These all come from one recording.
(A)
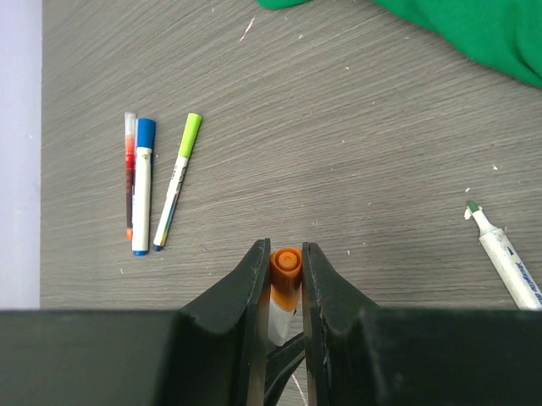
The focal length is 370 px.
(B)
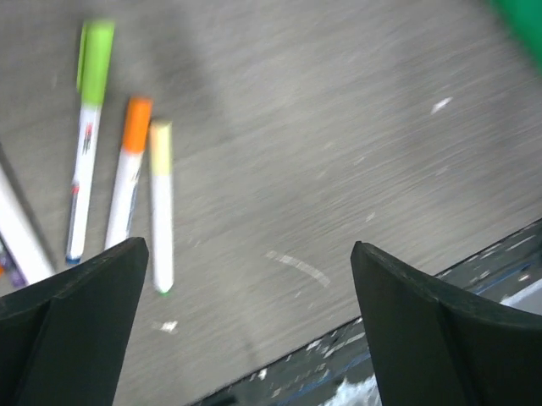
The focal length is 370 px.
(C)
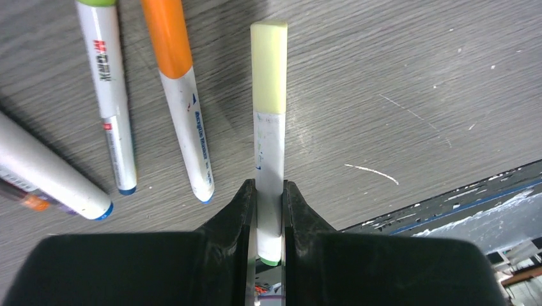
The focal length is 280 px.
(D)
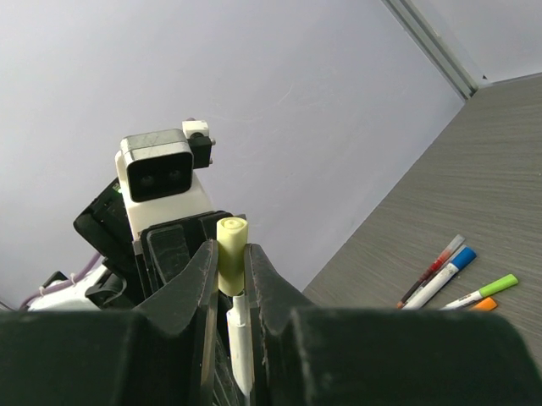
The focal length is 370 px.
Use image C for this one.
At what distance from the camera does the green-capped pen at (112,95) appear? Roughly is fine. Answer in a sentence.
Relative to the camera, the green-capped pen at (112,95) sits at a depth of 10 centimeters.
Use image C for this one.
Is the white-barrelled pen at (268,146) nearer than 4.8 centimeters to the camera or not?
no
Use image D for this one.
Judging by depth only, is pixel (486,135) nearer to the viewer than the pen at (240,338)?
no
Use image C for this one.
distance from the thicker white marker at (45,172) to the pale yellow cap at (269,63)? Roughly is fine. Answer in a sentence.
The estimated distance from the pale yellow cap at (269,63) to the thicker white marker at (45,172) is 11 centimeters.
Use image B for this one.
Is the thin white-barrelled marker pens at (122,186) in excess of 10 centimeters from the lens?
yes
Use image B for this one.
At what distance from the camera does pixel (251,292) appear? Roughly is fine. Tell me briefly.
The range from the camera to pixel (251,292) is 30 centimeters.
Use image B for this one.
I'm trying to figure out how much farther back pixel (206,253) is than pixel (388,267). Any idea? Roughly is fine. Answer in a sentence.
Measured from the camera, pixel (206,253) sits behind pixel (388,267) by 16 centimeters.
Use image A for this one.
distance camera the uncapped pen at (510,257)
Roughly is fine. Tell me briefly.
The depth of the uncapped pen at (510,257) is 18 centimeters.
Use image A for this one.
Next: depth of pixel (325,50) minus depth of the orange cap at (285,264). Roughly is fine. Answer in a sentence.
With the orange cap at (285,264) set to zero depth, pixel (325,50) sits at 15 centimeters.
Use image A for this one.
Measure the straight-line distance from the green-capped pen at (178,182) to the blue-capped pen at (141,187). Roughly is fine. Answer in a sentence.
Taking depth into account, the green-capped pen at (178,182) and the blue-capped pen at (141,187) are 5 centimeters apart.
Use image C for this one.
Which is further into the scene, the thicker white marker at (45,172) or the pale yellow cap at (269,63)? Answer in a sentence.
For the thicker white marker at (45,172) versus the pale yellow cap at (269,63), the deeper object is the thicker white marker.
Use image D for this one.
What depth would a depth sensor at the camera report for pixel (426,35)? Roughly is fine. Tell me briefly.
The distance from the camera to pixel (426,35) is 82 centimeters.
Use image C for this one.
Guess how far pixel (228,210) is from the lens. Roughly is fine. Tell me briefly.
Pixel (228,210) sits 10 centimeters from the camera.
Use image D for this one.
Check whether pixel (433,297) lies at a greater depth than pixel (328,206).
no
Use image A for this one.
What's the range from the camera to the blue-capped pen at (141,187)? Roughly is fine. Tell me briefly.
The depth of the blue-capped pen at (141,187) is 39 centimeters.
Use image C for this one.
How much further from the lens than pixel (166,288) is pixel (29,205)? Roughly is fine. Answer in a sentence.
How much farther pixel (29,205) is than pixel (166,288) from the camera: 10 centimeters.
